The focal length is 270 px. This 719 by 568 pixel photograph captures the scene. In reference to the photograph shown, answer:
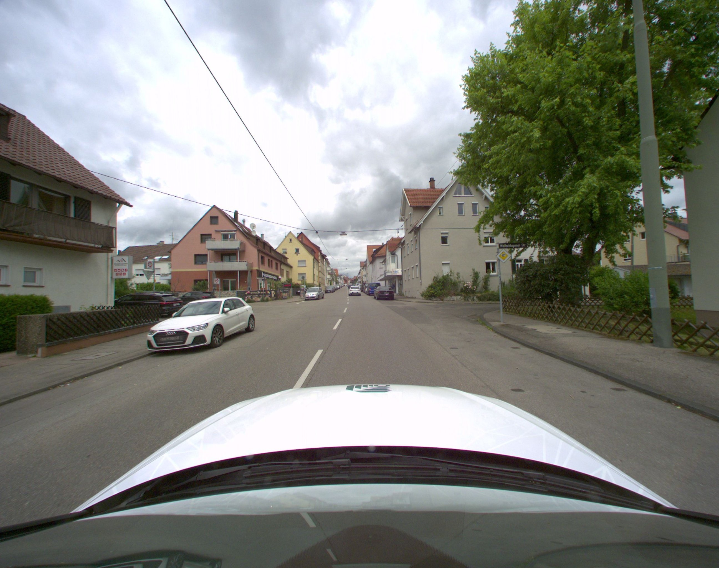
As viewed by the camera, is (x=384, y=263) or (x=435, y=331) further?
(x=384, y=263)

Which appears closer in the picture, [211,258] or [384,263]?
[211,258]

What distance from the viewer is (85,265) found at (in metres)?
12.0

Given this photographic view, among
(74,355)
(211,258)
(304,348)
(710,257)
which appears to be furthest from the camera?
(211,258)

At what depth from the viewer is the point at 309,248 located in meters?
62.5

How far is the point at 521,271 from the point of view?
11.6 m

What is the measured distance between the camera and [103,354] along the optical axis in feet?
24.7

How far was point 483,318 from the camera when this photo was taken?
450 inches

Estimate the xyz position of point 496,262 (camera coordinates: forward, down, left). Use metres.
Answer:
(26.76, -1.92, -13.07)

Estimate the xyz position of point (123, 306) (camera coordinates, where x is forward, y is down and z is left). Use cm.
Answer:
(1203, 108, 1080)

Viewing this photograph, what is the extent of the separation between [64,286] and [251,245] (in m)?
26.5

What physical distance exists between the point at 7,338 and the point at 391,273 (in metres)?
35.9

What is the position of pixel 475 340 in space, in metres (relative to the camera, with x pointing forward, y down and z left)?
(7.49, 1.58, -3.10)

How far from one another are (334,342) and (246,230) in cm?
4402

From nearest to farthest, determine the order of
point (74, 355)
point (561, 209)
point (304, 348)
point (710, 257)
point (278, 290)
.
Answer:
1. point (304, 348)
2. point (74, 355)
3. point (561, 209)
4. point (710, 257)
5. point (278, 290)

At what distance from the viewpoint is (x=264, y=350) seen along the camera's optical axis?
6.75 m

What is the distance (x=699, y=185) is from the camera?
9.93 m

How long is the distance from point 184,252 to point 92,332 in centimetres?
3241

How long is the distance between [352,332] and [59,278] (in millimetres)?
12392

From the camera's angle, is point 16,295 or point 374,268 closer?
point 16,295

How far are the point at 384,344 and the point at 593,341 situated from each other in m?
5.03

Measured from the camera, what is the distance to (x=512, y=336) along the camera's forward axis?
763 centimetres

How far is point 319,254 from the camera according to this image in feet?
250
